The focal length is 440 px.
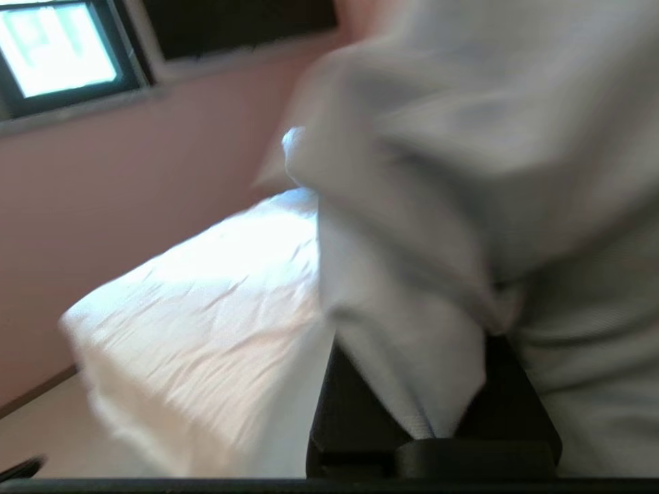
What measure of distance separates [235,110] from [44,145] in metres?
0.94

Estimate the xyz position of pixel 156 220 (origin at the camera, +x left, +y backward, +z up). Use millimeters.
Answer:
(857, -2312, 131)

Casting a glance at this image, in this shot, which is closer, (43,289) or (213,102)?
(43,289)

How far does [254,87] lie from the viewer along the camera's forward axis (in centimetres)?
260.0

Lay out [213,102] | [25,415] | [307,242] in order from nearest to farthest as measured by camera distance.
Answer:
[307,242] < [25,415] < [213,102]

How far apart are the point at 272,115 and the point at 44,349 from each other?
166.2 cm

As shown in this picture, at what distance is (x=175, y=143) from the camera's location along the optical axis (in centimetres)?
233.4

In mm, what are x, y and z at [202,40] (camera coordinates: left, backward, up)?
(632, -2311, 1044)

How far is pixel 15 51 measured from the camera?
1.95 m

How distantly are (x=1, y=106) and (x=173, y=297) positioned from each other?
138.6 centimetres

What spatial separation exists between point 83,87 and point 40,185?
481 mm

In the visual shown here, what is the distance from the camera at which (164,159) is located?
2307 mm

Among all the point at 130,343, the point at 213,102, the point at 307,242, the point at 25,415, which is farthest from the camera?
the point at 213,102

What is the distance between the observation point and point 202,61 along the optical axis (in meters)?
2.38

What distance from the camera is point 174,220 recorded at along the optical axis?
2.38 metres

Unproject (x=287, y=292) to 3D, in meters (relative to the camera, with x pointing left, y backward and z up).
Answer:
(0.092, -1.024, -0.105)

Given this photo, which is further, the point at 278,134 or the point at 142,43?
the point at 278,134

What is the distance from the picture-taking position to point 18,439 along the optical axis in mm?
1892

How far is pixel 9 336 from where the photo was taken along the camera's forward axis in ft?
6.48

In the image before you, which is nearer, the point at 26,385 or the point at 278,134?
the point at 26,385

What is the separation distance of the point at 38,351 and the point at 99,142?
0.96 meters

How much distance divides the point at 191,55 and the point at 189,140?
1.371 feet

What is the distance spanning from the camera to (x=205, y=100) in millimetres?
2415
